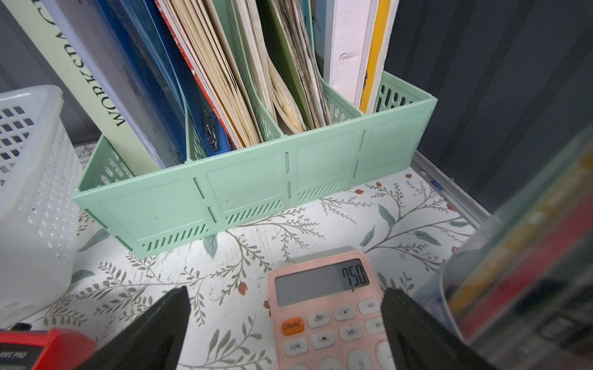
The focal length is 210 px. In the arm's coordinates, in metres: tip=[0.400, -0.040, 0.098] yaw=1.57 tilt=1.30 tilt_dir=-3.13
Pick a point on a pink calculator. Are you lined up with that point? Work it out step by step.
Pink calculator: pixel (324, 307)
Going straight down, the gripper lands at: (295, 347)
Error right in the picture ≈ 0.024 m
Error up in the picture ≈ 0.024 m
Picture right, in the arm's axes = (cos(yaw), sin(yaw)) = (cos(1.57), sin(1.57)) = (0.001, 1.000)
Picture up, in the arm's axes = (-sin(yaw), cos(yaw)) = (-1.000, 0.001)
Move = error right × picture right + error up × picture up = 0.024 × (0.001, 1.000) + 0.024 × (-1.000, 0.001) = (-0.024, 0.024) m
Goal = tip + move = (0.400, -0.040) + (-0.024, 0.024) = (0.376, -0.016) m
Length of the move = √((-0.024)² + 0.024²) = 0.034 m
Lined up (within 0.02 m)? 0.034 ≥ 0.02, so no
